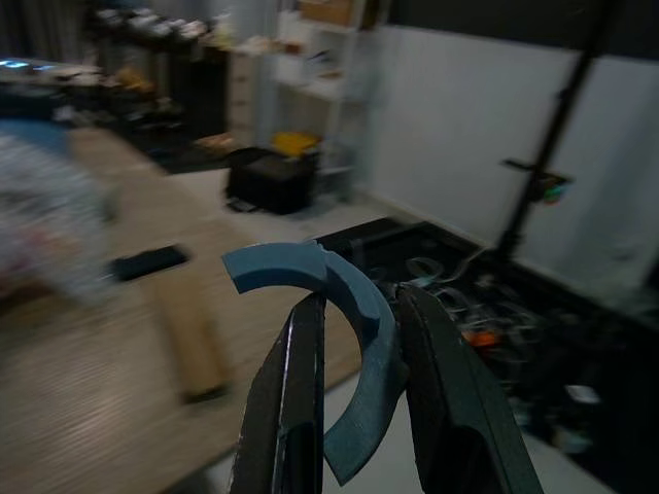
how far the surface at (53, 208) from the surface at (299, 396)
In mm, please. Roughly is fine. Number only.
348
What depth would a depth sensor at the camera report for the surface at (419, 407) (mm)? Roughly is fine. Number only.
78
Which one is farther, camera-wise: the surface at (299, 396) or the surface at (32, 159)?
surface at (32, 159)
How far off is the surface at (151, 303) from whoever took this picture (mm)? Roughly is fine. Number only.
302
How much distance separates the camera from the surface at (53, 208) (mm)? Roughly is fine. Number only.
336
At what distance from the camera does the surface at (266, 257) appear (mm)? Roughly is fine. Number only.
107
